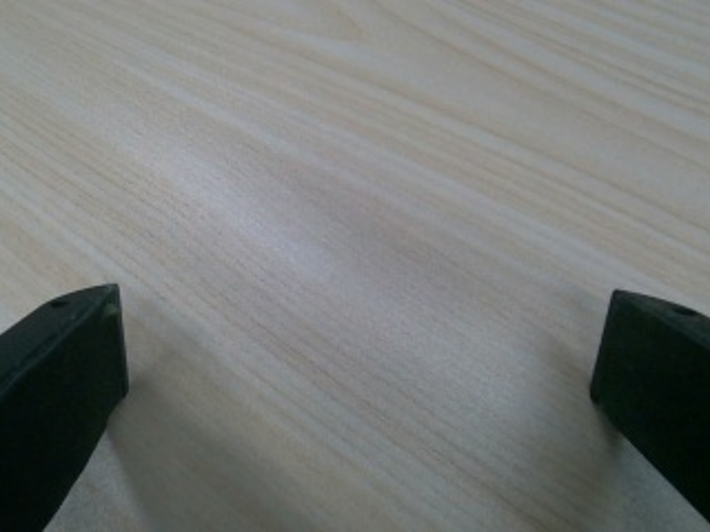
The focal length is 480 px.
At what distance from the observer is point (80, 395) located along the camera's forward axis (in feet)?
0.21

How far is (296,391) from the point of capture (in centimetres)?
9.8

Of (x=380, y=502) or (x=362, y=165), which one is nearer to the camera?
(x=380, y=502)

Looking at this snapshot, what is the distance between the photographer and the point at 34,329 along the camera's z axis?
60mm

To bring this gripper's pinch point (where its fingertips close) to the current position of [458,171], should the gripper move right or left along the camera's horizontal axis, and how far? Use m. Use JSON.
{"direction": "right", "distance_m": 0.028}

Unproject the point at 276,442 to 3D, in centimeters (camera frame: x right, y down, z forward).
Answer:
(-1.6, 3.4, 9.3)

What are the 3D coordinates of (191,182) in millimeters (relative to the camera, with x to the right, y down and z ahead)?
(-41, -21, 118)

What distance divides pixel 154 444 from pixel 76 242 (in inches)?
2.02

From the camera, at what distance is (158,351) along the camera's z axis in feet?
0.32

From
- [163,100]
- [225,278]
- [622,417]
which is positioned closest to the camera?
[622,417]

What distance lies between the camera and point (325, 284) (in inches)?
4.28

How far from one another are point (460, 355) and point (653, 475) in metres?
0.04

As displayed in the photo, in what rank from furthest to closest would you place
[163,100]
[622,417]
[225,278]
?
[163,100] → [225,278] → [622,417]

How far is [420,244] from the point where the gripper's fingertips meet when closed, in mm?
21

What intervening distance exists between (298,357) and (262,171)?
4.9 centimetres

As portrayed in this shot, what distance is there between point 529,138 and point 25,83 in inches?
5.58

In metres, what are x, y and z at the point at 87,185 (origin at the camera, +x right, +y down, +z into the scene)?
(-0.067, -0.020, 0.115)

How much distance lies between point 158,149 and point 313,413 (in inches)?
3.08

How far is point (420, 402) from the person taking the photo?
0.324ft

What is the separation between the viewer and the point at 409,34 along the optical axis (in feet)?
0.49

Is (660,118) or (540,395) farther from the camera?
(660,118)

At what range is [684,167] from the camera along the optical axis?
0.435 ft

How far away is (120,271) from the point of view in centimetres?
10.6

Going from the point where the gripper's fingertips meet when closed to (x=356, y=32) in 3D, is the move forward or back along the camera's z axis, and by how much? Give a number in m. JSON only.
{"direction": "forward", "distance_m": 0.035}

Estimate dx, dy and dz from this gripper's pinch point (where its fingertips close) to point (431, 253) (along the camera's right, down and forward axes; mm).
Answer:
(19, -9, 2)

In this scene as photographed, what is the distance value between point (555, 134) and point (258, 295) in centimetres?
9.1

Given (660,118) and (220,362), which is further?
(660,118)
